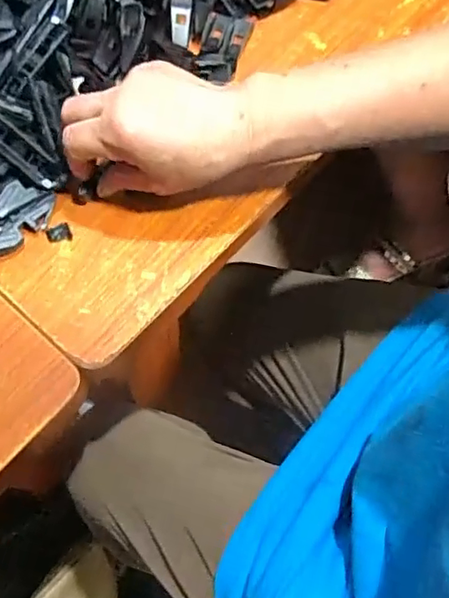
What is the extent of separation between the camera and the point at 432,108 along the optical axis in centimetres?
35.2

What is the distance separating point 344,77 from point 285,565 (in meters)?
0.323

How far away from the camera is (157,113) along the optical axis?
35.1 centimetres

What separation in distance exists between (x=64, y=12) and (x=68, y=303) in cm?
24.6

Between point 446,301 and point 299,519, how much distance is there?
0.883ft

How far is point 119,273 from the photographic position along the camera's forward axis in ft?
1.338

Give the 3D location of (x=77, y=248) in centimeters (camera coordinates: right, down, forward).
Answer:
(-11.2, -3.7, 41.4)

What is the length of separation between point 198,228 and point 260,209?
50mm

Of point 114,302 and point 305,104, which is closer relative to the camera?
point 305,104

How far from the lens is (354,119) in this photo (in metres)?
0.356

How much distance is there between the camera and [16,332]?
38.7 centimetres

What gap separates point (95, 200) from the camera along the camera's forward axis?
1.402 ft

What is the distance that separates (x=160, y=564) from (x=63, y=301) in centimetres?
22.7

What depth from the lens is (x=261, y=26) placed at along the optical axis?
0.506 metres

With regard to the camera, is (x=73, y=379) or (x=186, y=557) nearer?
(x=73, y=379)

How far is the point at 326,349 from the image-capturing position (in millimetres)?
555

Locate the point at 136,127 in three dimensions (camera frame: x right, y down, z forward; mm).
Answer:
(-56, -104, 346)

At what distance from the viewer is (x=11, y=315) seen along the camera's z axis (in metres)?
0.392

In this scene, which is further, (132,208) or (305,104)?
(132,208)

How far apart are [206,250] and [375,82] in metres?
0.151

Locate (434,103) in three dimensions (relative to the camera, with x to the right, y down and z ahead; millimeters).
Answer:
(118, -111, 351)
